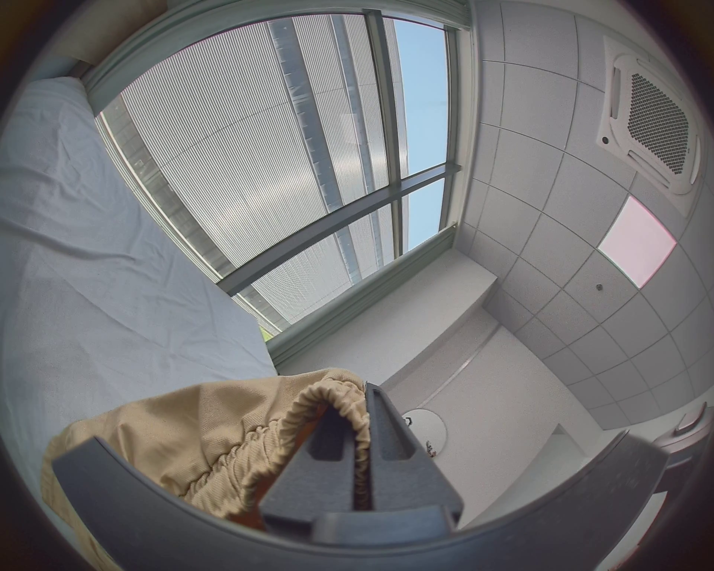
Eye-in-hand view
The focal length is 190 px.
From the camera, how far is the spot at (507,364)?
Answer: 85.2 inches.
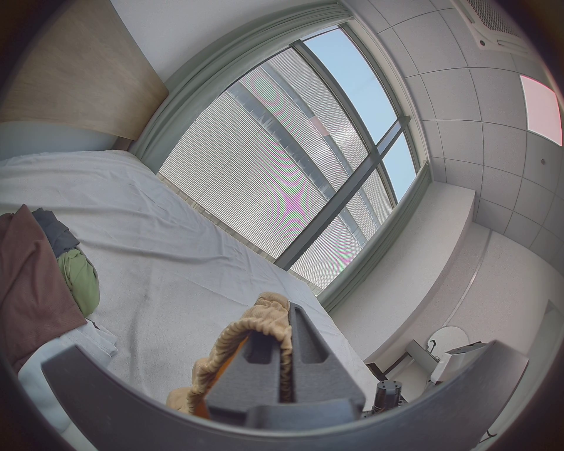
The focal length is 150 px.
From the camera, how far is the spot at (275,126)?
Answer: 43.2 inches.
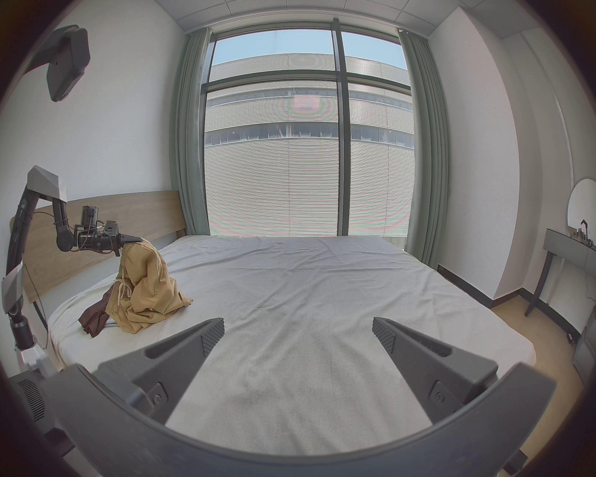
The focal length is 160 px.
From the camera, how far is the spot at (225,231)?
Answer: 62.4 inches.
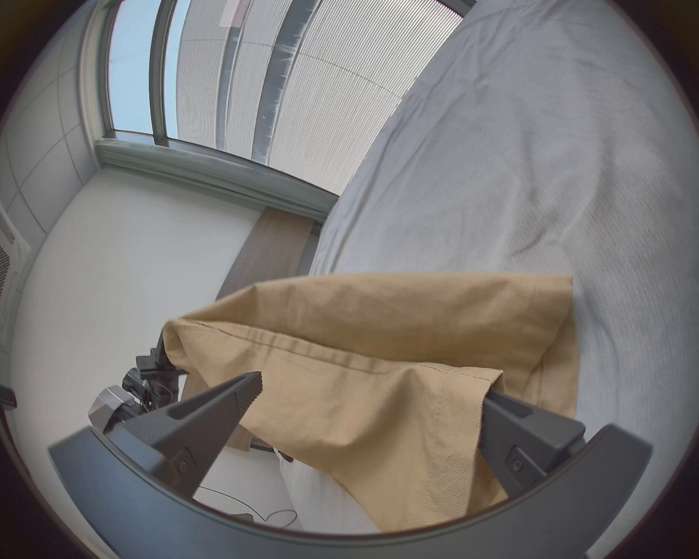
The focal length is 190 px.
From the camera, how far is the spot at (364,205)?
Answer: 20.4 inches.
